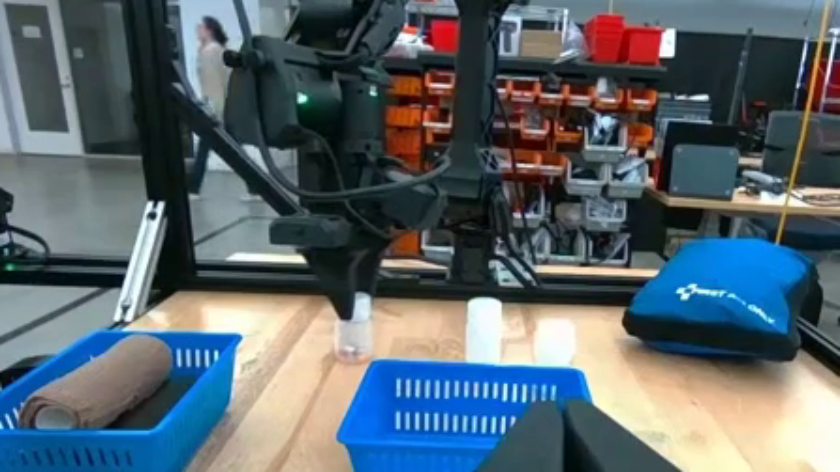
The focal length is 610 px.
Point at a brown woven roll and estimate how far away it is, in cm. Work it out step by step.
Pixel: (83, 401)
Opposite edges: (83, 367), (114, 419)
Apparent size = sqrt((114 - 83)**2 + (419 - 367)**2) = 61 px
Actual size ~ 3.7 cm
Depth = focal length * actual size / apparent size = 610 * 3.7 / 61 = 37.0 cm
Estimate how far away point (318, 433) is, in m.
0.449
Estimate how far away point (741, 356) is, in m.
0.630
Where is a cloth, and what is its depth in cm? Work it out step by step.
Pixel: (716, 307)
Opposite edges: (641, 291), (802, 302)
Apparent size = sqrt((802 - 641)**2 + (302 - 291)**2) = 161 px
Actual size ~ 16.6 cm
Depth = focal length * actual size / apparent size = 610 * 16.6 / 161 = 62.9 cm
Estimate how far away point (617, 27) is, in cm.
210.9
